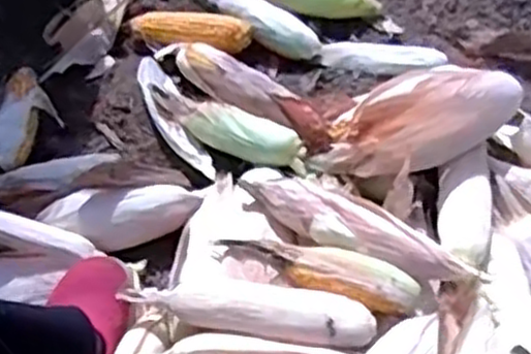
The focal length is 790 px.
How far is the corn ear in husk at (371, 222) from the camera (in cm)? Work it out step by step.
Edge pixels: (239, 178), (474, 276)
Real size ≈ 26.6 cm
Size in the image = √((474 - 239)² + (276 - 178)²) = 255 px
Distance = focal length · real size / size in the image = 790 · 26.6 / 255 = 82.4 cm
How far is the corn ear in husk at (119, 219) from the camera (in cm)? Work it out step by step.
Edge pixels: (35, 217), (198, 207)
Real size ≈ 18.5 cm
Size in the image = √((198 - 35)² + (217 - 207)²) = 163 px
Distance = focal length · real size / size in the image = 790 · 18.5 / 163 = 89.7 cm
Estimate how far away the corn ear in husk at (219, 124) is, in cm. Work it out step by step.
Edge pixels: (153, 99), (303, 160)
Real size ≈ 19.6 cm
Size in the image = √((303 - 153)² + (160 - 99)²) = 162 px
Distance = focal length · real size / size in the image = 790 · 19.6 / 162 = 95.6 cm
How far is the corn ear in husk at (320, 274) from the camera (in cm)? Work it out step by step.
Edge pixels: (219, 239), (418, 307)
Real size ≈ 21.2 cm
Size in the image = √((418 - 219)² + (307 - 239)²) = 210 px
Distance = focal length · real size / size in the image = 790 · 21.2 / 210 = 79.8 cm
